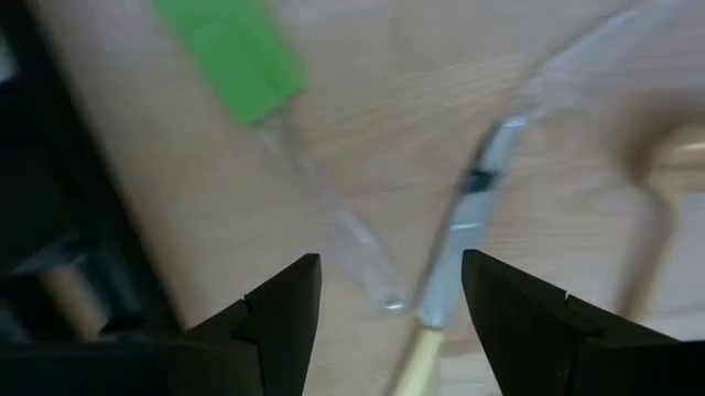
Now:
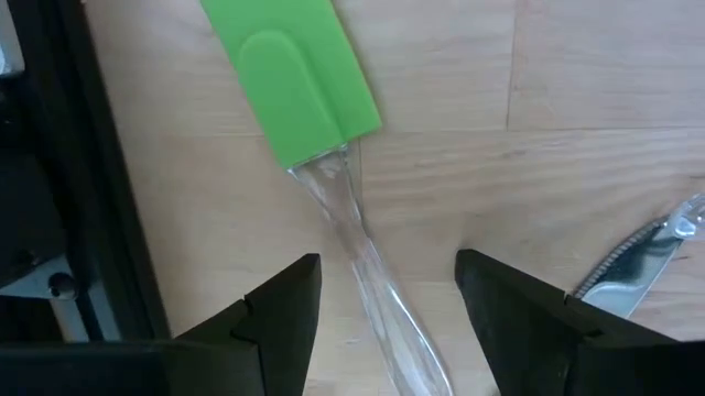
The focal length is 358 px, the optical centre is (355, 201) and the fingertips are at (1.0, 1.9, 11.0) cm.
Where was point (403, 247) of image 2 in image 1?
[337, 172]
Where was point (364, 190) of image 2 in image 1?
[301, 133]
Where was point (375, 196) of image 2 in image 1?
[309, 136]
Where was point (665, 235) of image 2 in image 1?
[504, 130]
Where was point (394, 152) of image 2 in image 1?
[317, 100]
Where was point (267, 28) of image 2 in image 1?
[210, 22]
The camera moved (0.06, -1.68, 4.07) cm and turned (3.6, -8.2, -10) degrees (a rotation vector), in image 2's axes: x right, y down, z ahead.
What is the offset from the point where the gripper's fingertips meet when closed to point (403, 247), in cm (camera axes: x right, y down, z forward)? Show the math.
Same point in image 1: (337, 172)
Lens distortion: small
Corrected for the turn = (337, 172) rotated by (-3.6, 8.2, 10) degrees = (391, 196)
Shift in y = 196 - 247 = -51 px
Pixels from centre = 196 - 201 = -5 px
Depth = (focal length * move down - pixels from centre * move ahead) / shift = (358 * (-1.68) - (-5) * 4.07) / (-51) = (-601.44 - (-20.35)) / (-51) = -581.09 / (-51) = 11.4 cm
Right of the camera = (x - centre x) * depth / focal length = (403 - 355) * 11.4 / 358 = 1.5 cm
Down from the camera = (y - centre y) * depth / focal length = (247 - 201) * 11.4 / 358 = 1.5 cm
Offset = (right, down, depth) - fingertips = (1.5, 1.5, 11.4) - (1.0, 1.9, 11.0) = (0.5, -0.4, 0.4) cm
Is that point where the fingertips would close? maybe
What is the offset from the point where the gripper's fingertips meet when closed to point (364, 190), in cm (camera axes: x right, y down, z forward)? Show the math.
Same point in image 1: (301, 133)
Lens distortion: small
Corrected for the turn = (301, 133) rotated by (-3.6, 8.2, 10) degrees = (363, 153)
Shift in y = 153 - 190 = -37 px
Pixels from centre = 153 - 201 = -48 px
Depth = (focal length * move down - pixels from centre * move ahead) / shift = (358 * (-1.68) - (-48) * 4.07) / (-37) = (-601.44 - (-195.36)) / (-37) = -406.08 / (-37) = 11.0 cm
Right of the camera = (x - centre x) * depth / focal length = (364 - 355) * 11.0 / 358 = 0.3 cm
Down from the camera = (y - centre y) * depth / focal length = (190 - 201) * 11.0 / 358 = -0.3 cm
Offset = (right, down, depth) - fingertips = (0.3, -0.3, 11.0) - (1.0, 1.9, 11.0) = (-0.7, -2.2, 0.0) cm
Is that point where the fingertips would close? no
